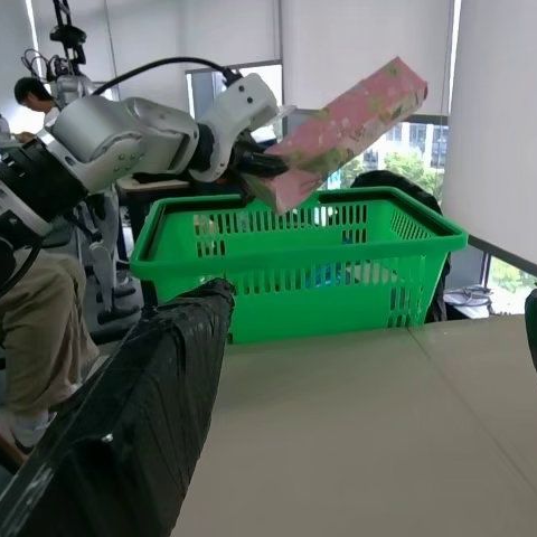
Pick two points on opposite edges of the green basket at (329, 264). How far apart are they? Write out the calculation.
Physical span ≈ 35.1 cm
Edges: (136, 274), (445, 258)
Span in pixels = √((445 - 136)² + (274 - 258)²) = 309 px
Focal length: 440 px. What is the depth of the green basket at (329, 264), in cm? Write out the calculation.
Depth = focal length × physical span / span in pixels = 440 × 35.1 / 309 = 50.0 cm
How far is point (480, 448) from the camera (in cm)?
38.0
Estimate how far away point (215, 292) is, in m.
0.097
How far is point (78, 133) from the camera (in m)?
0.325
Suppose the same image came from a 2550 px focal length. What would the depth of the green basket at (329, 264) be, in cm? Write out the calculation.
Depth = focal length × physical span / span in pixels = 2550 × 35.1 / 309 = 289.7 cm
